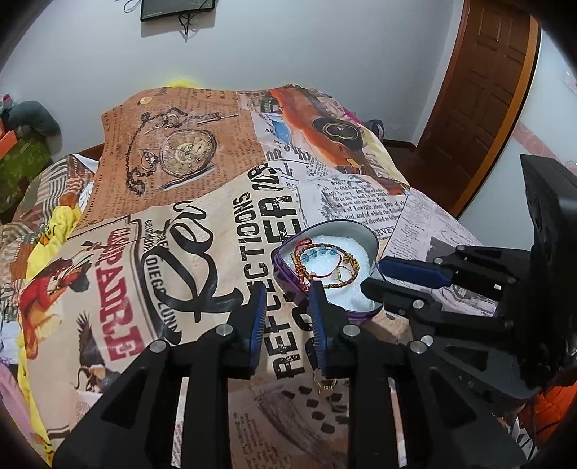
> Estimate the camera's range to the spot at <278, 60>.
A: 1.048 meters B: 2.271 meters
A
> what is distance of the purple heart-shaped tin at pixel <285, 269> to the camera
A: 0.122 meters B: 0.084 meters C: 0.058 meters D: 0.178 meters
D
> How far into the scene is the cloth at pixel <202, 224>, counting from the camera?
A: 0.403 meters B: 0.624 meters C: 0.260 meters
C
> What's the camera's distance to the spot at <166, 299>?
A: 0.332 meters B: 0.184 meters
B
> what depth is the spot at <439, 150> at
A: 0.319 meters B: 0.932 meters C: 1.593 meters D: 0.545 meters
C
